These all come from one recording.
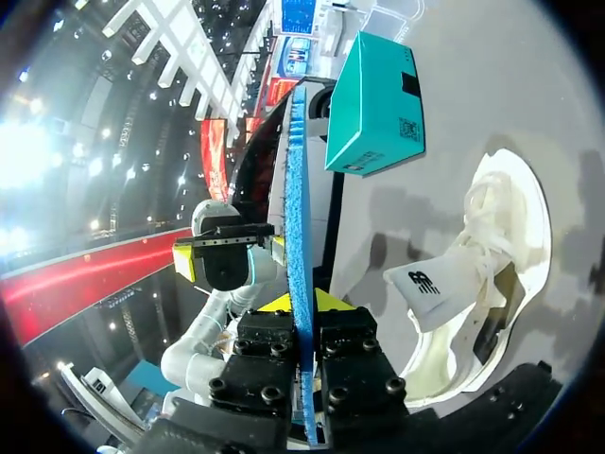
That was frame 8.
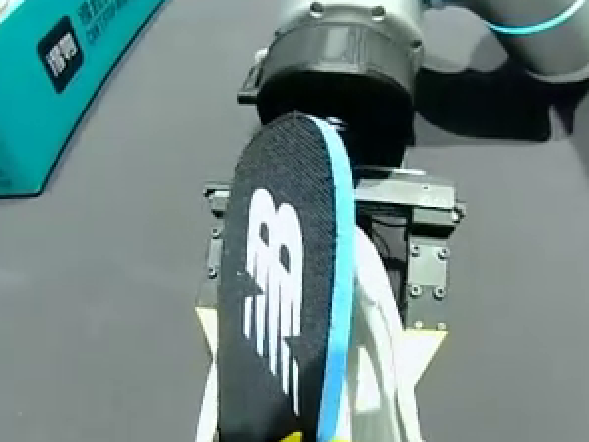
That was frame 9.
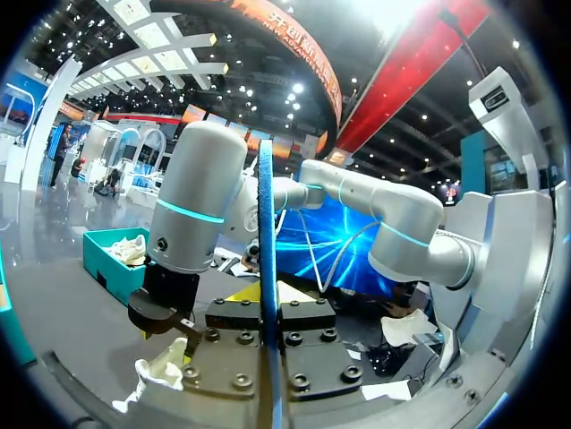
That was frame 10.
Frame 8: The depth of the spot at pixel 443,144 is 0.27 m.
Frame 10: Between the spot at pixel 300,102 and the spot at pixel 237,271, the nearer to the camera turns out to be the spot at pixel 237,271.
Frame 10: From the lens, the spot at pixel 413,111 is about 3.66 m away.
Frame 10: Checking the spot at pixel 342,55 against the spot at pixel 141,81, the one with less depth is the spot at pixel 342,55.
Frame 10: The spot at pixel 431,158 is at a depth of 4.83 m.
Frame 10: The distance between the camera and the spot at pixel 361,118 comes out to 4.48 m.
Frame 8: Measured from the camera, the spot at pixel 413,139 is 0.32 m away.
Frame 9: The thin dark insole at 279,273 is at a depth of 0.12 m.
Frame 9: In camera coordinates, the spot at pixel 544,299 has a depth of 0.24 m.
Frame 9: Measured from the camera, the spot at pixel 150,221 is 0.29 m away.
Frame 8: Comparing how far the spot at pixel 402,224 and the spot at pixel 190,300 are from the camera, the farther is the spot at pixel 190,300.
